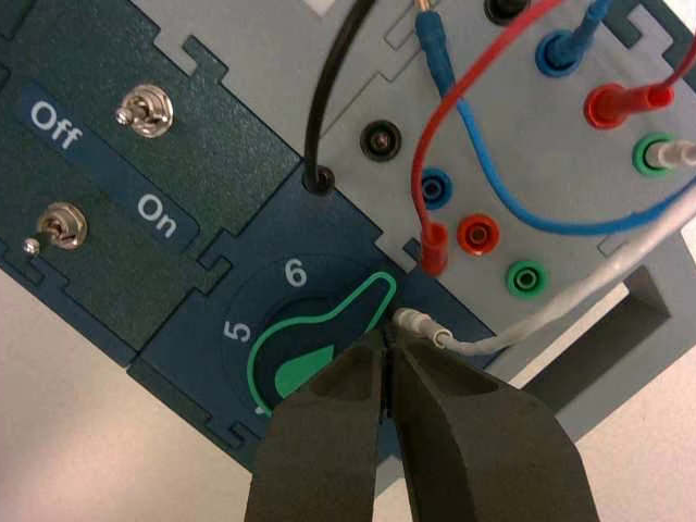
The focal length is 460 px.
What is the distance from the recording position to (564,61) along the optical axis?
0.450ft

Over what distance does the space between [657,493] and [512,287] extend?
21.3 centimetres

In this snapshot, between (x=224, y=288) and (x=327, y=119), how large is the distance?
71mm

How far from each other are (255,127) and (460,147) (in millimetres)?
69

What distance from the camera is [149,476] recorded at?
0.300 metres

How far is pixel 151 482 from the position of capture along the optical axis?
30.1 cm

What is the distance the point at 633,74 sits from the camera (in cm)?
14.1

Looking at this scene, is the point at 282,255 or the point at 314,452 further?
the point at 282,255

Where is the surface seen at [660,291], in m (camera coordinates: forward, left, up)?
(0.156, -0.108, -0.011)

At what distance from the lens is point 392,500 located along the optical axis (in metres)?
0.287

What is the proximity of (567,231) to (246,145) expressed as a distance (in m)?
0.111

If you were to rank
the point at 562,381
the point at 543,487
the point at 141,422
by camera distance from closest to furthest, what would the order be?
1. the point at 543,487
2. the point at 562,381
3. the point at 141,422

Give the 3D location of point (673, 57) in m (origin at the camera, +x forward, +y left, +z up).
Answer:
(0.139, -0.101, 0.063)

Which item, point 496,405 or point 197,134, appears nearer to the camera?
point 496,405

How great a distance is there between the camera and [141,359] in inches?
7.08

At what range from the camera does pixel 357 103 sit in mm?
151

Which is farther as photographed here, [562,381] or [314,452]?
[562,381]

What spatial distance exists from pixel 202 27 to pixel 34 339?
230 millimetres

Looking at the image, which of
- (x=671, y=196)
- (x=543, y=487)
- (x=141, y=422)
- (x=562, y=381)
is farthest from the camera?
(x=141, y=422)

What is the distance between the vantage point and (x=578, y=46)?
0.125 m

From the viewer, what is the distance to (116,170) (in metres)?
0.163

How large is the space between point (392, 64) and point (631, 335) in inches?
5.08

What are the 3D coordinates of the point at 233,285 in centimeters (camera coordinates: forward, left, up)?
(17.0, 4.2, -0.9)
